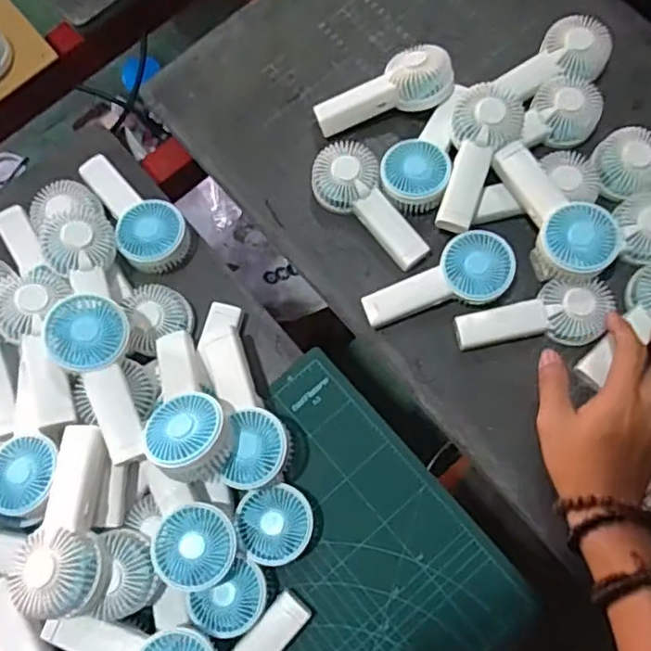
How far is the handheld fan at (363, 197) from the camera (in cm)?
59.4
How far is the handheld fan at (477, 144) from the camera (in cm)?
57.4
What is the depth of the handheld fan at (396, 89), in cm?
61.2
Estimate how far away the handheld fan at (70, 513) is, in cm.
47.4
